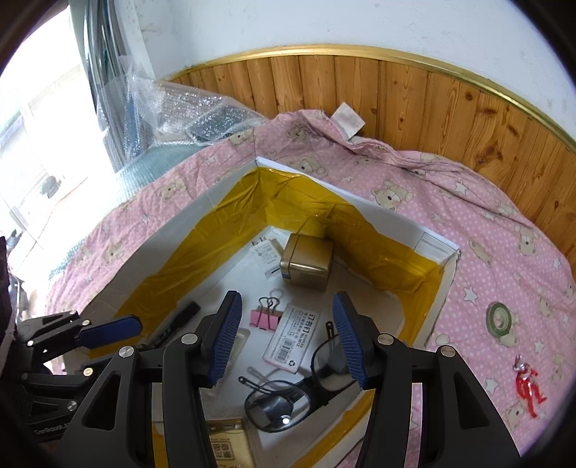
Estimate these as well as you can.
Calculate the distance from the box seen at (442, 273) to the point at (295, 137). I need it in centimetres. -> ~40.0 centimeters
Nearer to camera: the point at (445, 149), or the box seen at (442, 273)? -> The box seen at (442, 273), it seems.
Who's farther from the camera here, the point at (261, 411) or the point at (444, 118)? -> The point at (444, 118).
